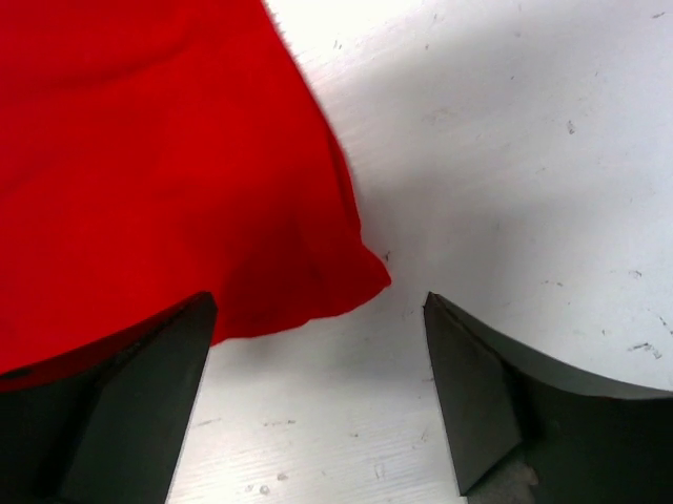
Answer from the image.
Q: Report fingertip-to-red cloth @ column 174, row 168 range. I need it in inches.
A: roughly 3 inches
